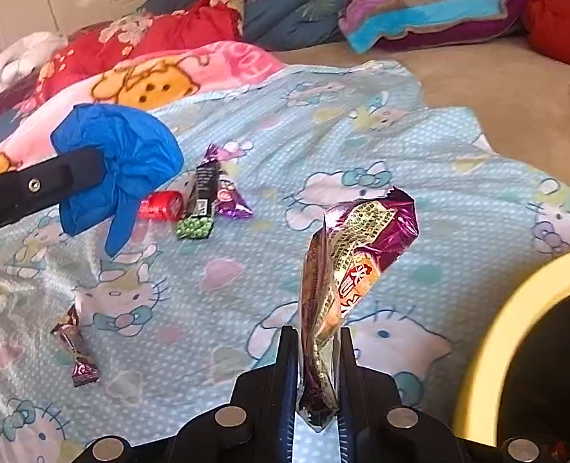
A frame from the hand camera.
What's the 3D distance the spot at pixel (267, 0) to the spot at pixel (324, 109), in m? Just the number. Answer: 0.543
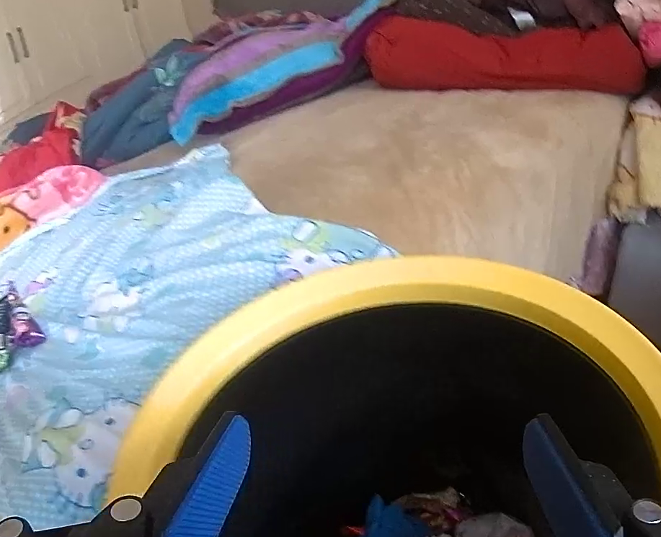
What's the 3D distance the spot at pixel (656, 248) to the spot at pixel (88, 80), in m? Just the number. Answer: 3.044
